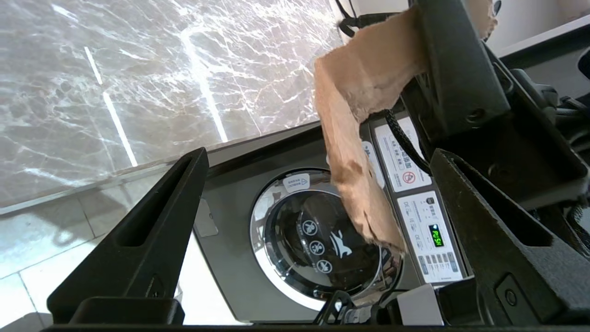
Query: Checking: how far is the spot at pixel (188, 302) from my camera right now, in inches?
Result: 52.3
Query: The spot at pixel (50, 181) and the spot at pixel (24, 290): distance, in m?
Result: 0.910
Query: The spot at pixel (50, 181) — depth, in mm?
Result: 203
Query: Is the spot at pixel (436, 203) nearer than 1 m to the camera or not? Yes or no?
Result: Yes.
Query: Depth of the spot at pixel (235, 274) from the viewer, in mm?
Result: 1200
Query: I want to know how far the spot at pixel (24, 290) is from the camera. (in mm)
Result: 830
